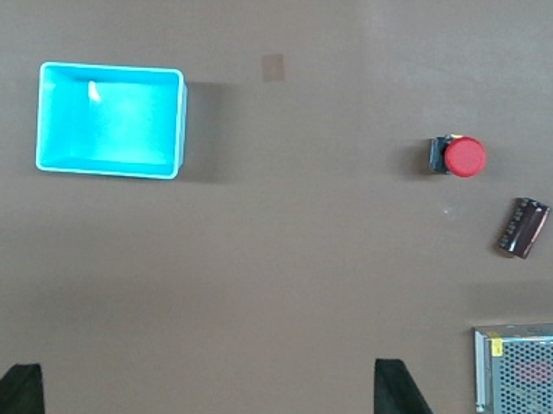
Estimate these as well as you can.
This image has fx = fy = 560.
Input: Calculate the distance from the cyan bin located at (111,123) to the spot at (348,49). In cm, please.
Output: Around 27.2 cm, point to point.
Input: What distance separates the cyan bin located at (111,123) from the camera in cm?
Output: Around 60.8 cm.
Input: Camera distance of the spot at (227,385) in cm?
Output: The camera is 64.5 cm from the spot at (227,385).
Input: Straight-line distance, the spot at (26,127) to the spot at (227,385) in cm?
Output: 36.8 cm
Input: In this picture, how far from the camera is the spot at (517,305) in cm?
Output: It's roughly 63.5 cm from the lens.
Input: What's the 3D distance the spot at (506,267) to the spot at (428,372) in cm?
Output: Best guess: 14.5 cm.
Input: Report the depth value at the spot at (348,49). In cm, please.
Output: 60.0 cm from the camera.
